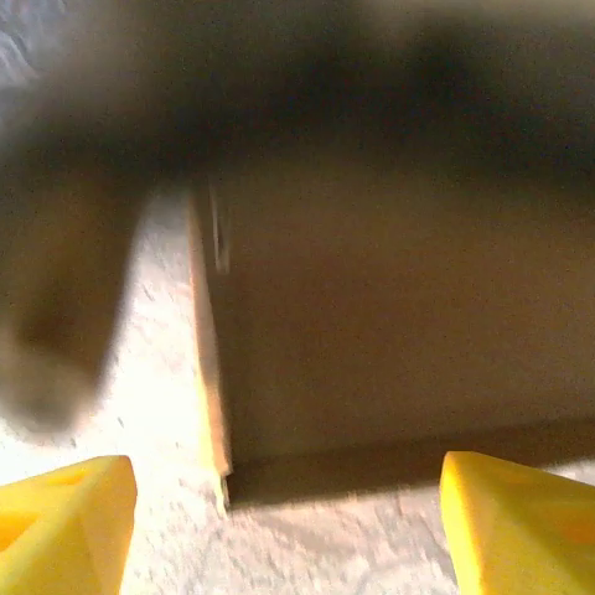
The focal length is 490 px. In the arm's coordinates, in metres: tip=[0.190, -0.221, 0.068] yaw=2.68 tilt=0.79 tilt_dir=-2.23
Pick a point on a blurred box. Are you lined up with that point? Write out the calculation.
Blurred box: pixel (423, 322)
Going straight down, the gripper lands at: (249, 475)
Error right in the image ~ 0.057 m
Error up in the image ~ 0.049 m
Image right, in the arm's axes = (cos(yaw), sin(yaw)) = (cos(2.68), sin(2.68)) = (-0.895, 0.445)
Image up, in the arm's axes = (-sin(yaw), cos(yaw)) = (-0.445, -0.895)
Move = error right * image right + error up * image up = 0.057 * (-0.895, 0.445) + 0.049 * (-0.445, -0.895) = (-0.073, -0.018) m
Target = tip + move = (0.190, -0.221) + (-0.073, -0.018) = (0.117, -0.239) m
Length of the move = sqrt((-0.073)**2 + (-0.018)**2) = 0.075 m
Lined up (within 0.02 m)? 0.075 >= 0.02, so no
